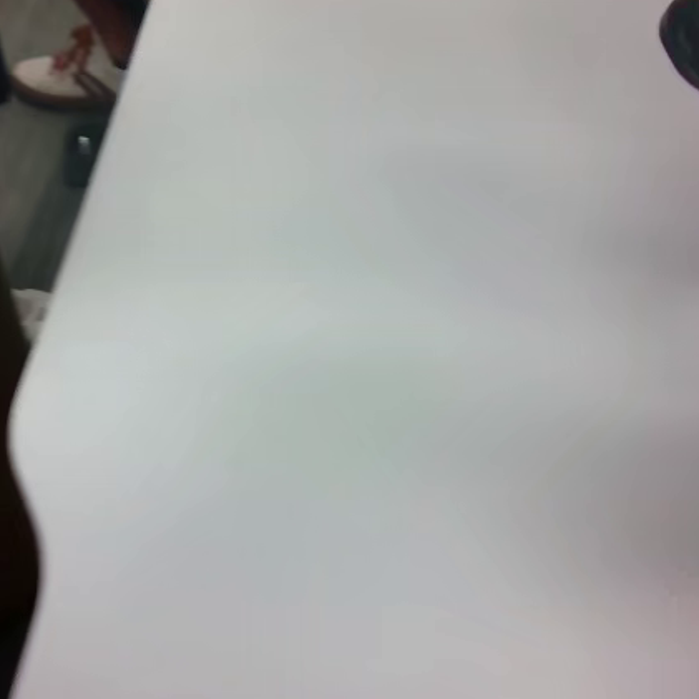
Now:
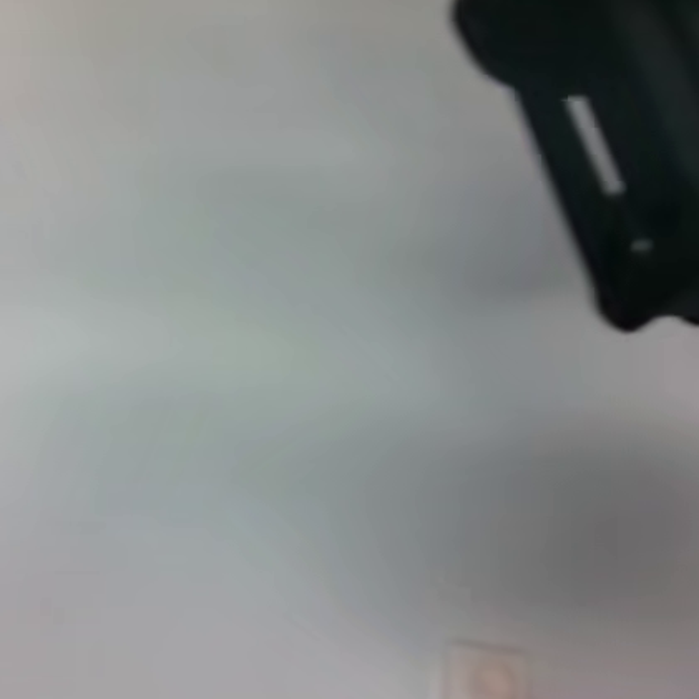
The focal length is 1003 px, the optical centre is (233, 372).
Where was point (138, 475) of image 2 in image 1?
[354, 439]
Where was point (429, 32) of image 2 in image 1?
[646, 27]
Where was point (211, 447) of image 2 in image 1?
[421, 418]
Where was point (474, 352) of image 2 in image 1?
[679, 343]
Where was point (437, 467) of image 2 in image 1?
[637, 449]
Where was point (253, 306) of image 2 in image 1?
[463, 291]
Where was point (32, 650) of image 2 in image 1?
[262, 580]
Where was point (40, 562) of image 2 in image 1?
[269, 507]
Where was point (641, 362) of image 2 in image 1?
out of view
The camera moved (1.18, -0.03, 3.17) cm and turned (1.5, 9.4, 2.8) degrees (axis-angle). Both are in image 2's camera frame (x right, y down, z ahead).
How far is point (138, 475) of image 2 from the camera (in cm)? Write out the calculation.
Match in image 1: (354, 439)
Lens distortion: small
Corrected for the turn = (354, 439) rotated by (-1.5, -9.4, -2.8) degrees = (193, 463)
Parallax in x = 193 - 138 = 55 px
Pixels from centre = 193 - 233 = -40 px
Depth = (focal length * move right - pixels from centre * move ahead) / parallax = (1003 * 1.18 - (-40) * 3.17) / 55 = (1183.54 - (-126.8)) / 55 = 1310.34 / 55 = 23.8 cm
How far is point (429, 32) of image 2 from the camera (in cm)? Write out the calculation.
Match in image 1: (646, 27)
Lens distortion: small
Corrected for the turn = (646, 27) rotated by (-1.5, -9.4, -2.8) degrees = (446, 58)
Parallax in y = 58 - 32 = 26 px
Pixels from centre = 58 - 372 = -314 px
Depth = (focal length * move down - pixels from centre * move ahead) / parallax = (1003 * (-0.03) - (-314) * 3.17) / 26 = (-30.09 - (-995.38)) / 26 = 965.29 / 26 = 37.1 cm
